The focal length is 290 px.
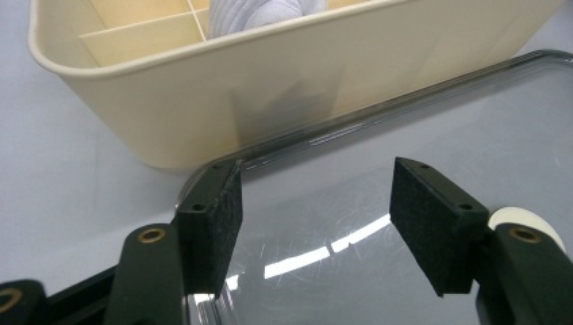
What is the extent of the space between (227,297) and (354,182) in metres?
0.086

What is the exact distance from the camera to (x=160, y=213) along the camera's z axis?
14.8cm

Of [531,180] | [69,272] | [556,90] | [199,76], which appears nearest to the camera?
[199,76]

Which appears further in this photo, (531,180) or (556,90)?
(556,90)

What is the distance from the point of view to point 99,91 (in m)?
0.101

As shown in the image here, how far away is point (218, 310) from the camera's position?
4.98 inches

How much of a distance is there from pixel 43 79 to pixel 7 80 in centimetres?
2.3

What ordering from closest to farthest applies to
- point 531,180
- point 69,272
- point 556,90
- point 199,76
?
point 199,76, point 69,272, point 531,180, point 556,90

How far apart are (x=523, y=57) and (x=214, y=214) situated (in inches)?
10.11

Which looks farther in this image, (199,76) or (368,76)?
(368,76)

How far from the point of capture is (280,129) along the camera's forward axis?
0.163 metres

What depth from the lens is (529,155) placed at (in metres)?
0.173

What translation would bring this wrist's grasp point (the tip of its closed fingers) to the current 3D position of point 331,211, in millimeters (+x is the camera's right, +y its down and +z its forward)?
(13, 18, 38)

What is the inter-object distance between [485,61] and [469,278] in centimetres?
18.2

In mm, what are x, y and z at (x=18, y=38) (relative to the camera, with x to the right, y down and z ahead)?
(-199, -92, 216)

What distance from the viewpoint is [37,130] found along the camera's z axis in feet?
0.570

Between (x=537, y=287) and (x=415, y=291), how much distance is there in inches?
3.54

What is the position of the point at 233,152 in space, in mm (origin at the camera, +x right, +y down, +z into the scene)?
(-30, -6, 163)

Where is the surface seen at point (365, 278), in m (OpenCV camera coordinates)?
(0.036, 0.053, 0.135)

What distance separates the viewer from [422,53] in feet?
0.519

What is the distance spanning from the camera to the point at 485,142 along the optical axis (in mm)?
177

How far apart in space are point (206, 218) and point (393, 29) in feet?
0.387

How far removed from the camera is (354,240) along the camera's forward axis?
0.472 feet

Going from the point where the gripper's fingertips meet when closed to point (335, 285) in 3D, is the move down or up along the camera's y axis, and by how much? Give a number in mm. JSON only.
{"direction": "down", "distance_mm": 48}

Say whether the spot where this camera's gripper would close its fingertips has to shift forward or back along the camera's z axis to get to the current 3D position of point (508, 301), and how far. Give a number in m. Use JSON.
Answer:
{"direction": "back", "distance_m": 0.059}

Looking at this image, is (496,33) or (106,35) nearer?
(106,35)

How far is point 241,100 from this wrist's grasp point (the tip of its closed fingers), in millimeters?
49
